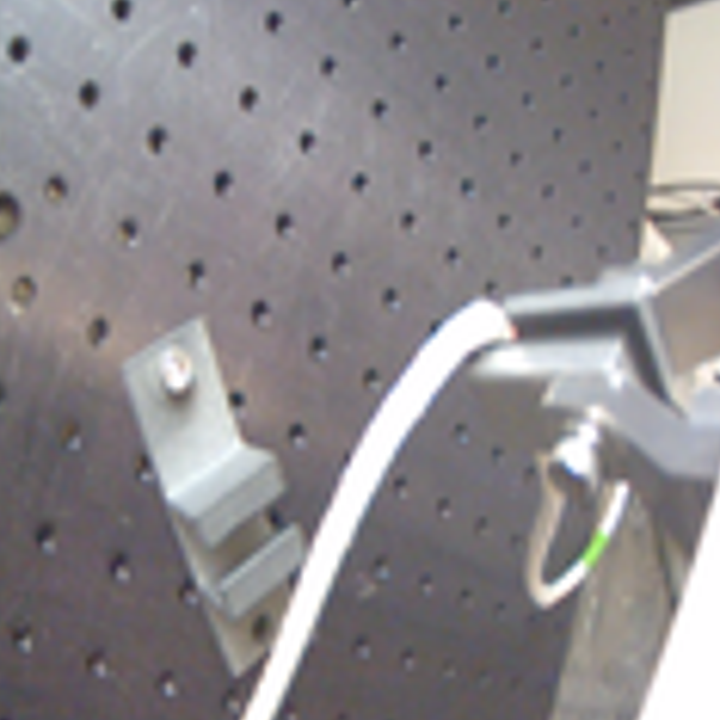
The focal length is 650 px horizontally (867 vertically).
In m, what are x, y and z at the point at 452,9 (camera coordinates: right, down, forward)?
(0.040, -0.114, 0.261)

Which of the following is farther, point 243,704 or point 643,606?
point 643,606

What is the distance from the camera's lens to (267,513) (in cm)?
21.7

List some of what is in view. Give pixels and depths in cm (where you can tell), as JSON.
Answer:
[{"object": "fixture", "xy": [218, 495], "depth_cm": 17.9}, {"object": "cable", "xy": [347, 501]}]

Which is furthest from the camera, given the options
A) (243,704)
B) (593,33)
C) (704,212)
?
(704,212)

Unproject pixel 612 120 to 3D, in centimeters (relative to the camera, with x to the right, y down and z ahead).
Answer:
(13.9, -10.0, 33.0)

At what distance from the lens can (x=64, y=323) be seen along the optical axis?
0.177m

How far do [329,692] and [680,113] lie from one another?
1323mm

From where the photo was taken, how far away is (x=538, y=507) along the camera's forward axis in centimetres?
29.5

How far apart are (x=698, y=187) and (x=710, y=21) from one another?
44.3 centimetres

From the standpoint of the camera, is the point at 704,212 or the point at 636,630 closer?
the point at 636,630

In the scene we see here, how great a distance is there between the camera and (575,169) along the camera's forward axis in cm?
31.0

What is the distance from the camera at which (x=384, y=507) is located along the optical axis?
0.799 ft

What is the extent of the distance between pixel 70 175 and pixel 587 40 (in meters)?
0.267

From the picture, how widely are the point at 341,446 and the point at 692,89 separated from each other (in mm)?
1316

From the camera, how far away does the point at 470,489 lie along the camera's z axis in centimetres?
26.9

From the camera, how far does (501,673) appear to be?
0.930 feet

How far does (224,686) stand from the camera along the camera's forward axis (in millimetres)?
206
